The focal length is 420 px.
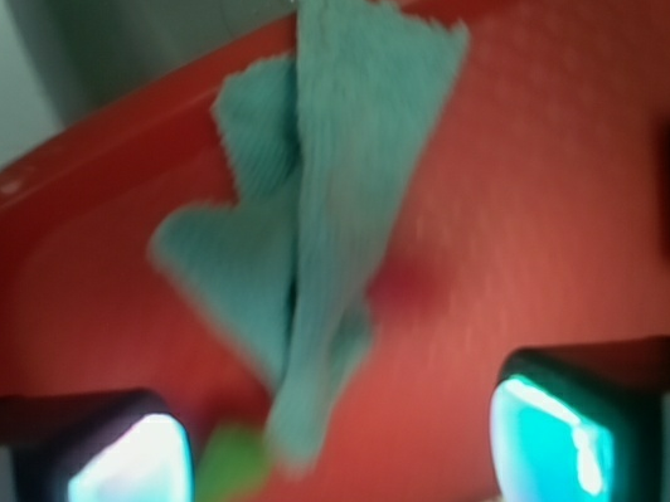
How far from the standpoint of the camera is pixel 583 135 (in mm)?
110

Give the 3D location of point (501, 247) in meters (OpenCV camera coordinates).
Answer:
(0.045, -0.001, 0.112)

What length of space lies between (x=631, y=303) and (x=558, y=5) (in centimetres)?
8.5

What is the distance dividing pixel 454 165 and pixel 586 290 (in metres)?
0.051

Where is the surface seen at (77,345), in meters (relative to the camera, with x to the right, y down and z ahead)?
(-0.072, 0.026, 0.112)

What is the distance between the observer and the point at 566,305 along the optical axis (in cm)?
11.2

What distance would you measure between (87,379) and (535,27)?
0.513 feet

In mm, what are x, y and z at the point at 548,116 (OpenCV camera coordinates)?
(58, -37, 110)

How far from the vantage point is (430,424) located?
11.3cm

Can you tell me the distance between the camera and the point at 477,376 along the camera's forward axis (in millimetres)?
113

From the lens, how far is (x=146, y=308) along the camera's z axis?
11.1cm

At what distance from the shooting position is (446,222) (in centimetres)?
11.1

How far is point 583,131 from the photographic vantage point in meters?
0.110

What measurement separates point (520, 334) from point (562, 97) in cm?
6.6

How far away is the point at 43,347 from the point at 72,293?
0.060 feet

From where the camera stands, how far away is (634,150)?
110mm

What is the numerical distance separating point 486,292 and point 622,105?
65mm

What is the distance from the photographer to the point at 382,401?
0.113m
